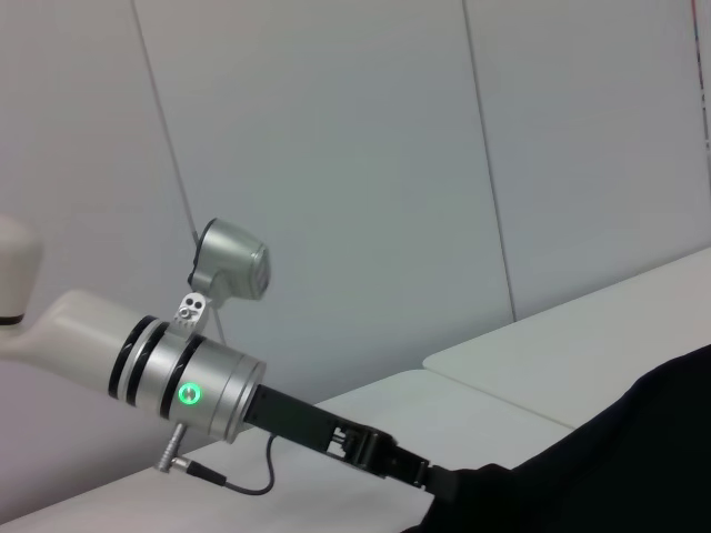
Operator: Guess how far pixel <381, 356> is from the lens. Round it.
Robot: Approx. 90 cm.
Operator: Check whether the distance from the camera to the pale panelled wall located at <333, 143> is below 100 cm. (Y/N)
Robot: Y.
Operator: Need to know the nearer one: pixel <442, 305> or pixel <50, 394>.
Robot: Pixel <50, 394>.
Operator: Pixel <61, 108>: more than 200 cm from the lens or not? (Y/N)
Robot: N.
Operator: At what distance from the camera does pixel <353, 118> appear? Round it.
Robot: Approx. 84 cm.
Operator: Length of the straight line joining the pale panelled wall located at <333, 143> and pixel <381, 356>? Round it.
Robot: Approx. 29 cm.
